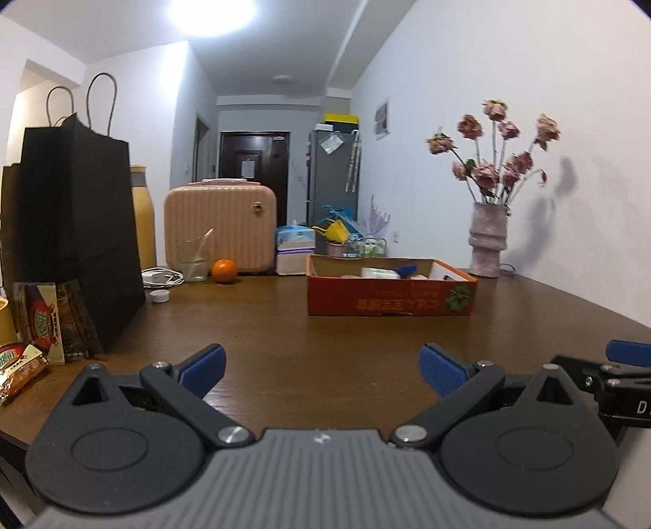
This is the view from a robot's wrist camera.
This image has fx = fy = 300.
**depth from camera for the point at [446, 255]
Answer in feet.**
5.0

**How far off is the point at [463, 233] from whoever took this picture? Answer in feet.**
4.5

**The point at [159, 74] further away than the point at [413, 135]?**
Yes

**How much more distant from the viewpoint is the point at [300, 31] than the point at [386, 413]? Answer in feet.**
6.7

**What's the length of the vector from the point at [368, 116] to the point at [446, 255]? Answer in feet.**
6.6

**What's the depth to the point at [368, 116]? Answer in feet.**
9.3

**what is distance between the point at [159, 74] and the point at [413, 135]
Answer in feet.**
8.4

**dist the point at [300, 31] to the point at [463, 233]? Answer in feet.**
8.3

